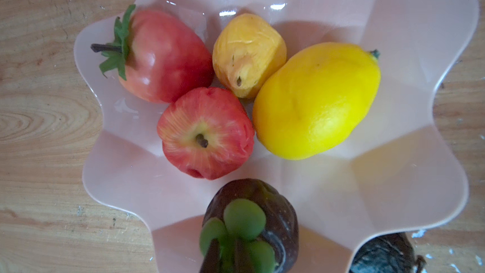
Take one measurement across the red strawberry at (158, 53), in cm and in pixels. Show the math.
True size ≈ 5.7 cm
Edge pixels: (131, 92), (181, 21)
Apparent size = √((181 - 131)² + (92 - 21)²) = 87 px
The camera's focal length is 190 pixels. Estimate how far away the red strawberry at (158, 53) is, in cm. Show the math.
Distance = focal length × true size / apparent size = 190 × 5.7 / 87 = 12.4 cm
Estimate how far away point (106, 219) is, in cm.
22.4
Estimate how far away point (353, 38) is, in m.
0.133
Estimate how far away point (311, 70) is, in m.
0.109
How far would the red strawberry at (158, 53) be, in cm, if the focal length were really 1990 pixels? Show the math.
Distance = focal length × true size / apparent size = 1990 × 5.7 / 87 = 130.4 cm
